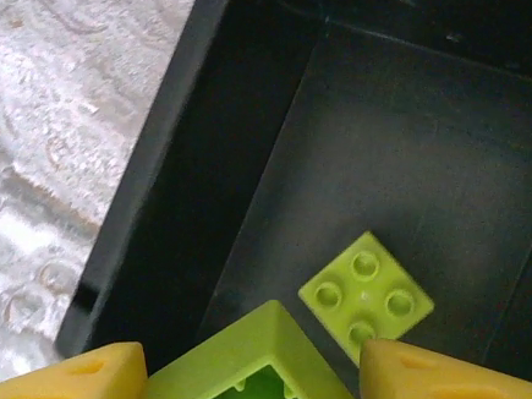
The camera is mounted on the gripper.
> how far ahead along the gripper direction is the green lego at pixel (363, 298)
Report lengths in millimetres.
56 millimetres.
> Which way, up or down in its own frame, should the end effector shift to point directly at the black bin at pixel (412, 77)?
Move up.
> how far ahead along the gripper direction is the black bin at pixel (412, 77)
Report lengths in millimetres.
106 millimetres.
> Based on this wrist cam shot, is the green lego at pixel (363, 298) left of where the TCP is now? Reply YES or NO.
NO
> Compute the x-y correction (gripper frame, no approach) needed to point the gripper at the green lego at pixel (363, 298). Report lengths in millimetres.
You'd move 37 millimetres right and 29 millimetres down.
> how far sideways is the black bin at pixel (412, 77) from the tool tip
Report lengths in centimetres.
My estimate is 6.0 centimetres right.
